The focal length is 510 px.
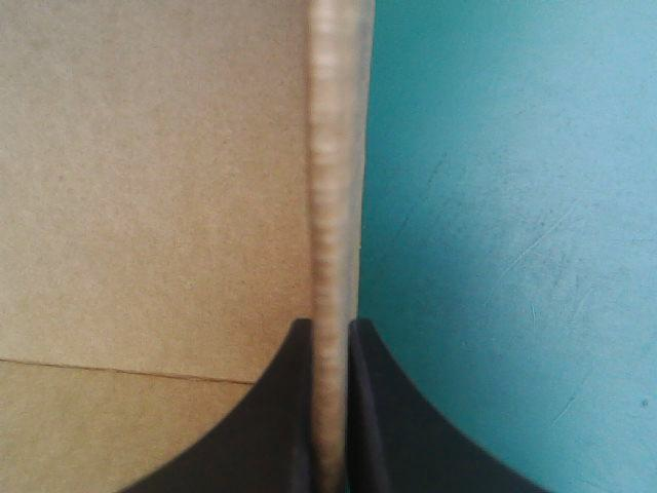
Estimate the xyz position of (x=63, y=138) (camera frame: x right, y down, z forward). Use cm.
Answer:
(-8.3, -2.6, 16.0)

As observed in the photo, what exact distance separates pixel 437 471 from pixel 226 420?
32mm

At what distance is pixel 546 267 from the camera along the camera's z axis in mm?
324

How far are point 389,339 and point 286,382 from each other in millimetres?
269

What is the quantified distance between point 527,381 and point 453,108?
190mm

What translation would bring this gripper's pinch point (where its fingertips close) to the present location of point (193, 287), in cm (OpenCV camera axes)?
(-4.6, -1.0, 4.8)

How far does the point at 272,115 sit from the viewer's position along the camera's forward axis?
0.15 metres

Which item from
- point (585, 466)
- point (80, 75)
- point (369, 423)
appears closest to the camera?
point (369, 423)

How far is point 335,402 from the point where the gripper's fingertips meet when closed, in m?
0.03

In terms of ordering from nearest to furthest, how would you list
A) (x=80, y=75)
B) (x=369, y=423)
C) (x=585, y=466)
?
(x=369, y=423), (x=80, y=75), (x=585, y=466)

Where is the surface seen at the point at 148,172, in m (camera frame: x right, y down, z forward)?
(-0.056, -0.016, 0.161)

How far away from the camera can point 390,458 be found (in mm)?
67

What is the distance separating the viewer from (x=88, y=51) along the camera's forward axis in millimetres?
153

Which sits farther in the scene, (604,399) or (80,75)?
(604,399)

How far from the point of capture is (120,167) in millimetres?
161

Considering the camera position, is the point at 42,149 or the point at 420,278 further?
the point at 420,278

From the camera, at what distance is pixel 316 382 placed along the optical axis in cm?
9.0

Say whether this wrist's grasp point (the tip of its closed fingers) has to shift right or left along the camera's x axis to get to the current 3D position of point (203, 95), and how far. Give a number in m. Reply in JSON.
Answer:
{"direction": "left", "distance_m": 0.038}

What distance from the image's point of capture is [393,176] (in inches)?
14.58

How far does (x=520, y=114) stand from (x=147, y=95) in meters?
0.27

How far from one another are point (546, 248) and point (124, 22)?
27.7cm

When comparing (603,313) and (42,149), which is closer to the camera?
(42,149)

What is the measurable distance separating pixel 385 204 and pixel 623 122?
6.33 inches

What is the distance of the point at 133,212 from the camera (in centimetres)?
16.5

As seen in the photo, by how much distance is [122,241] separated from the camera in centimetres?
16.7

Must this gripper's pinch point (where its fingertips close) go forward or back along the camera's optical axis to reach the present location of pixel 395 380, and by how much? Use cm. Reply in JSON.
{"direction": "back", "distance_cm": 3.2}

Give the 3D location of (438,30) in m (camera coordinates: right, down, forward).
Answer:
(0.083, -0.144, 0.381)
